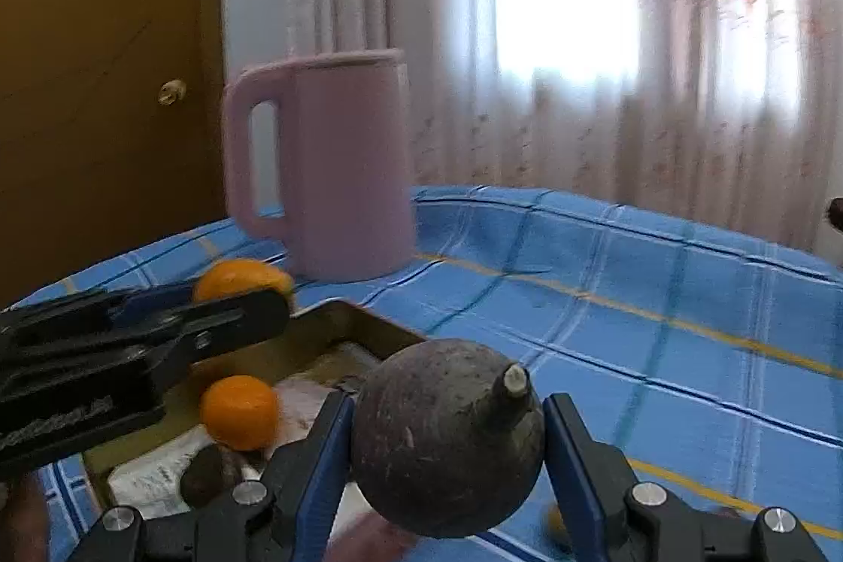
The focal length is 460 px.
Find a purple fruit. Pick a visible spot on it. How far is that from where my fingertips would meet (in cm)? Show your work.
Where the fingertips would meet: pixel (448, 411), depth ≈ 12.9 cm
Purple fruit: pixel (450, 423), depth ≈ 9.3 cm
Forward = object depth - fingertip depth = 9.3 - 12.9 = -3.6 cm
Right of the fingertips ≈ 0.0 cm
Down from the fingertips ≈ -0.8 cm
Distance = √(forward² + right² + down²) = √((-3.6)² + 0.0² + (-0.8)²) = 3.7 cm
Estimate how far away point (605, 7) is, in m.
1.090
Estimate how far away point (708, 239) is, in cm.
36.7
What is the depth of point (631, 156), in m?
1.314
